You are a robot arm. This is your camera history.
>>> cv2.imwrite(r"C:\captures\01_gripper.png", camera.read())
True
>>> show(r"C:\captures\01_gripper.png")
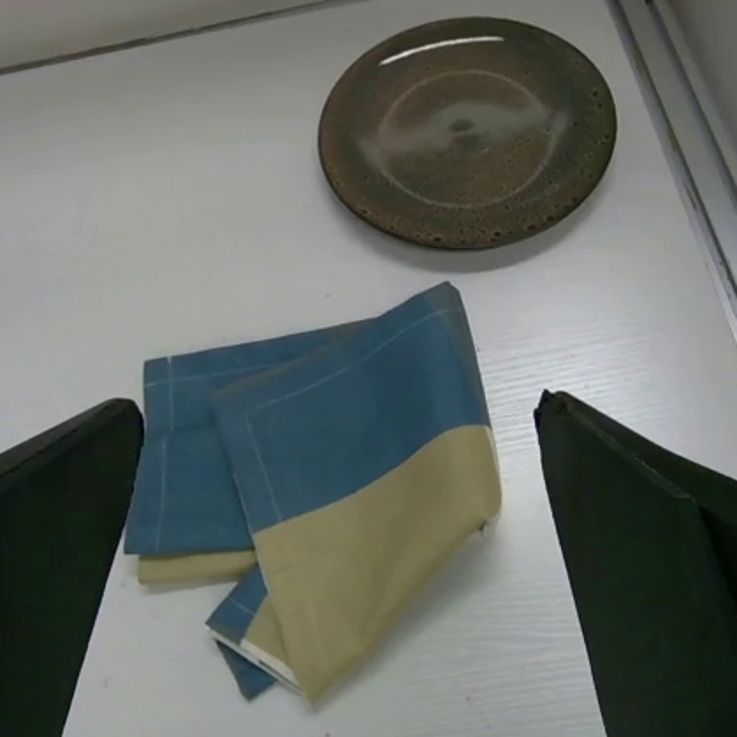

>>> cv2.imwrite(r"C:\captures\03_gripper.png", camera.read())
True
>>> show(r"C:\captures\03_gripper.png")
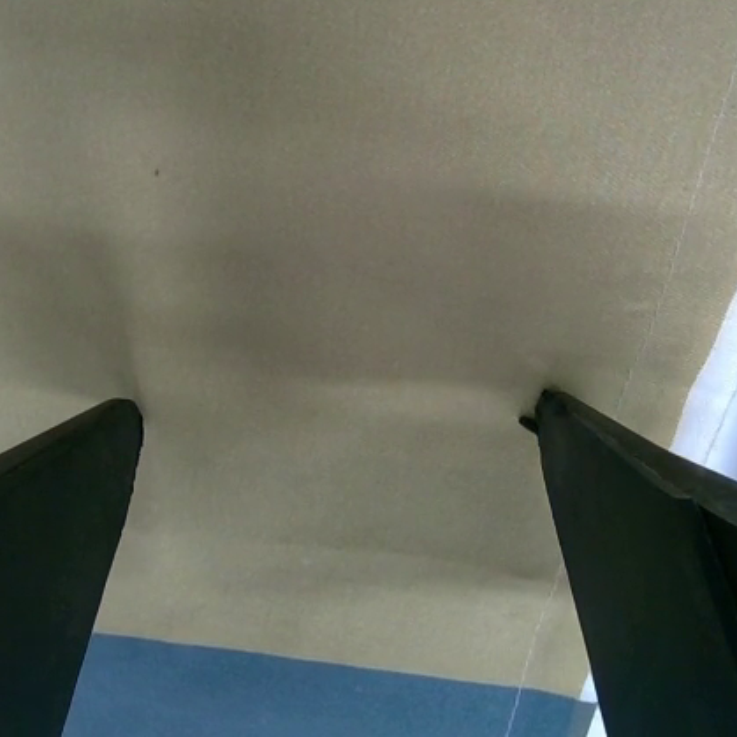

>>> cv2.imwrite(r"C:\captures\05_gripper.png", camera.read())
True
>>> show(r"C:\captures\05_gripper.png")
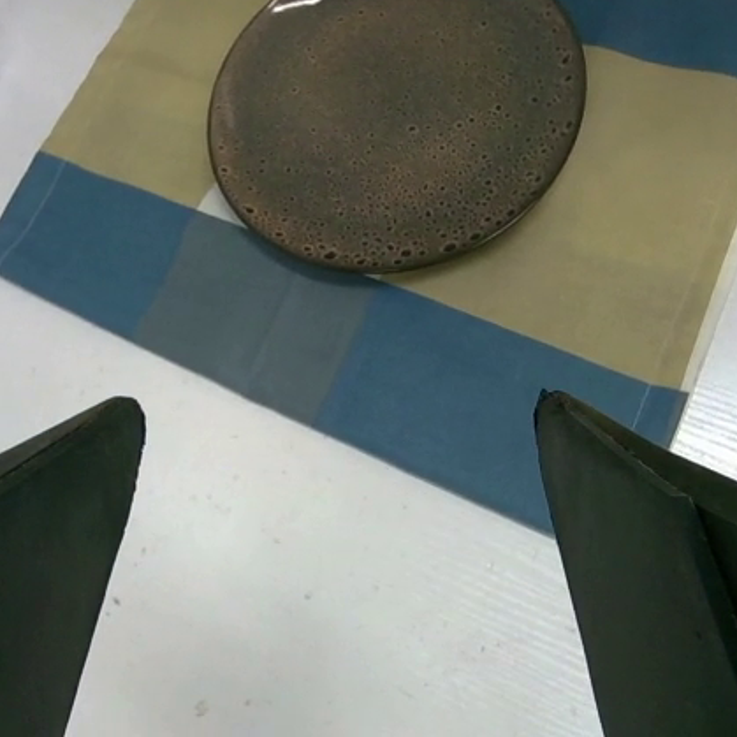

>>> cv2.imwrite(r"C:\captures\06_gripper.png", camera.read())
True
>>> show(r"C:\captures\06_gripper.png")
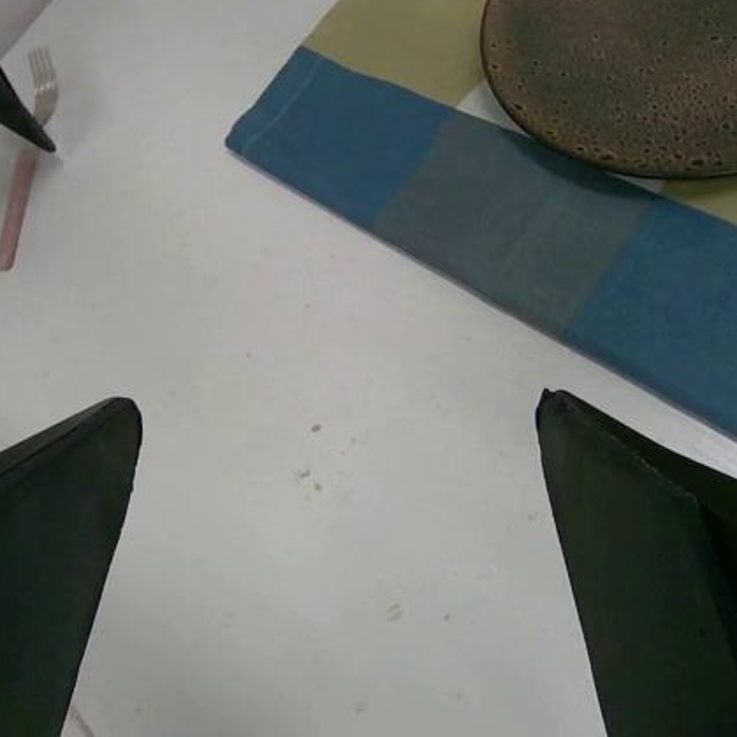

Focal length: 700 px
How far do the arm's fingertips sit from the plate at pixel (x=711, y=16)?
14.8 inches
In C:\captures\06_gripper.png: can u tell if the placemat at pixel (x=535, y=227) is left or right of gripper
right
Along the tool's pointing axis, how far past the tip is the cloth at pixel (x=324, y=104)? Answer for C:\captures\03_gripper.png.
1.1 inches
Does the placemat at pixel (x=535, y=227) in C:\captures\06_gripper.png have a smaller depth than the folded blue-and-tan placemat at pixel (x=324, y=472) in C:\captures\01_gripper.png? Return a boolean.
true
